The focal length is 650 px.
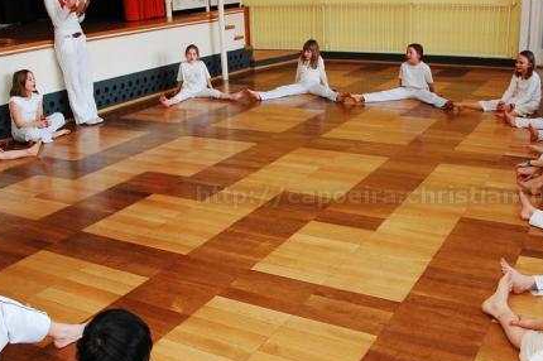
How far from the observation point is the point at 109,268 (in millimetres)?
3183

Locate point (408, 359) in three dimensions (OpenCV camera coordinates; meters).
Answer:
(0.50, 0.65, 2.35)

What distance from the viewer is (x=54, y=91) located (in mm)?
6117

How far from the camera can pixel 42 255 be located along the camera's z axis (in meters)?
3.37

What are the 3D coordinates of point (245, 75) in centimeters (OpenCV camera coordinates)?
(-33, -134, 832)

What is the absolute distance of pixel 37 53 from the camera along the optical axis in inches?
233

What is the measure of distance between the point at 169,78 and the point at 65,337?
525 cm

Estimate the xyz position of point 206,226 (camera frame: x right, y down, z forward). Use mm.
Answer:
(-364, 259, 3631)

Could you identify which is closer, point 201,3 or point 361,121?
point 361,121

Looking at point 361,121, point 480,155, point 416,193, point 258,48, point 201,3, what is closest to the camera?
point 416,193

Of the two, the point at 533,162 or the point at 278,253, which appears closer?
the point at 278,253

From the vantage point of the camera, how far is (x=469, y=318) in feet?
8.50

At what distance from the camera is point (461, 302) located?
272 centimetres

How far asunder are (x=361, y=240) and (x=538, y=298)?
92 cm

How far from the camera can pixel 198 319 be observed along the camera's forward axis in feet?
8.81

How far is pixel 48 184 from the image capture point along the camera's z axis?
4.46m

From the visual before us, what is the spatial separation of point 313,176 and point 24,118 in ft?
8.78

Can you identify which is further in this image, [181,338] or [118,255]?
[118,255]

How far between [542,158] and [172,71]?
4577mm

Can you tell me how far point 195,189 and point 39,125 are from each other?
2097 mm

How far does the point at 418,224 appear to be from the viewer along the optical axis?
3533 mm

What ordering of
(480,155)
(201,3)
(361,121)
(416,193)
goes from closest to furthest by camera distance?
(416,193), (480,155), (361,121), (201,3)

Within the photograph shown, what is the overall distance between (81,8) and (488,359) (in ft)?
15.9
